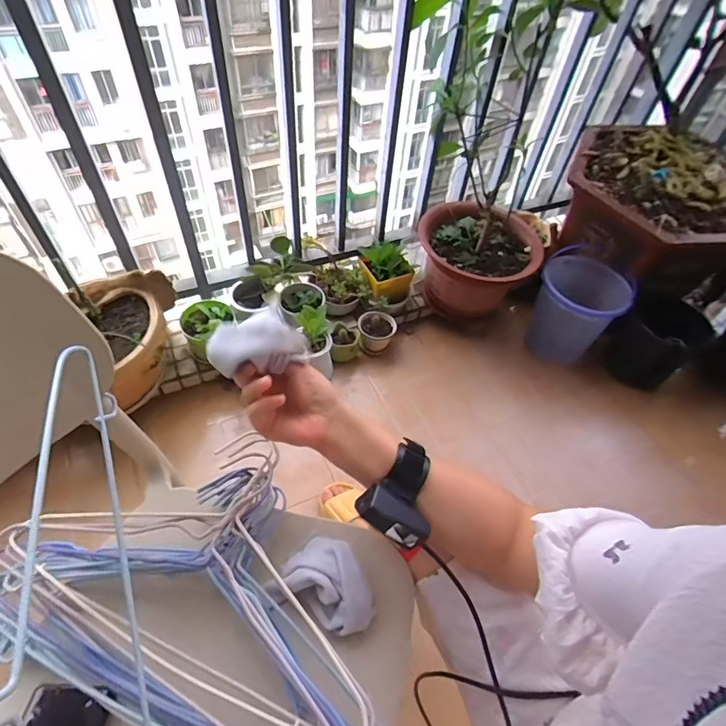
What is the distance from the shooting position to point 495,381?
113.2 cm

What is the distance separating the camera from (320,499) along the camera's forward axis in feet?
2.96

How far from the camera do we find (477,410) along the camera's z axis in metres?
1.10

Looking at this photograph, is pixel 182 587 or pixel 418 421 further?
pixel 418 421

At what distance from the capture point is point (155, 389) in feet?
3.33

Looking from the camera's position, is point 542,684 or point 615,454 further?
point 615,454

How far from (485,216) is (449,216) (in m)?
0.09

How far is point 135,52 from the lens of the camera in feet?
2.22

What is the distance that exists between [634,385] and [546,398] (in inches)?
9.26

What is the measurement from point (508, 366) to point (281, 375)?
2.836 feet

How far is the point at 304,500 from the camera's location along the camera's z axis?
0.93 m

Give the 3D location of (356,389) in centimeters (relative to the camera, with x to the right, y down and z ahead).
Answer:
(-1.6, 6.9, 111.6)

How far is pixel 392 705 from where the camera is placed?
1.346 ft

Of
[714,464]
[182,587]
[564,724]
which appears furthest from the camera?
[714,464]

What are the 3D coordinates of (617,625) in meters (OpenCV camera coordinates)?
(0.190, 0.196, 0.324)

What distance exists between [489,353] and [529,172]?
51.4 centimetres

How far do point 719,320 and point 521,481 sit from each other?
0.73 metres

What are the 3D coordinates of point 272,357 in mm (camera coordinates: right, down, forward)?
(-85, -5, 407)

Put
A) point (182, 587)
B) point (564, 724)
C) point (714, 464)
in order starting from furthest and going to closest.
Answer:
point (714, 464), point (182, 587), point (564, 724)

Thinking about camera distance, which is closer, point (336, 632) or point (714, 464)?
point (336, 632)

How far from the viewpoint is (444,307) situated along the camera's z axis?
1.16m

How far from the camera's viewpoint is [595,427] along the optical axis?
110.2 cm

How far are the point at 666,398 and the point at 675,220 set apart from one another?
45.0 centimetres
